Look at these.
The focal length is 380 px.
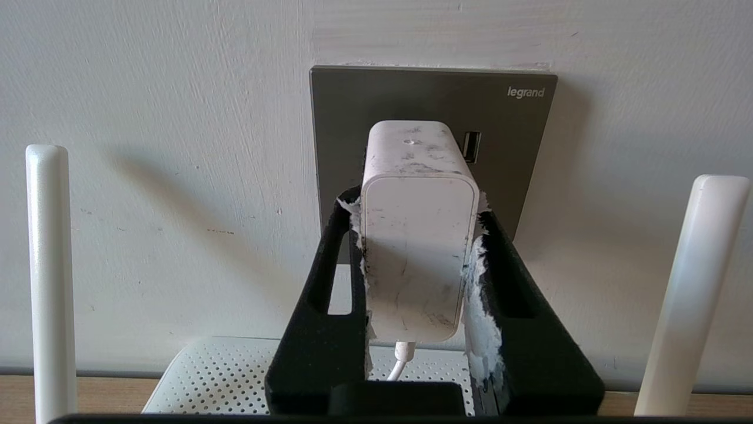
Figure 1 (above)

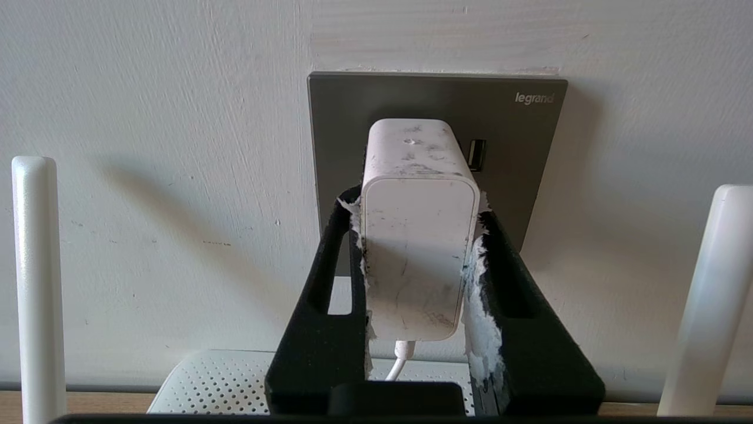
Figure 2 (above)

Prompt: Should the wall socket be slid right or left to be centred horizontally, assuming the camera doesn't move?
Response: left

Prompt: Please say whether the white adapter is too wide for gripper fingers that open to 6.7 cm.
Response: no

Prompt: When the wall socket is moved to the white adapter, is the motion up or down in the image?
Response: down

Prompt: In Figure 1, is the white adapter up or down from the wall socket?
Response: down

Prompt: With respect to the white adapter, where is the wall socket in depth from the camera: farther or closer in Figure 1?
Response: farther

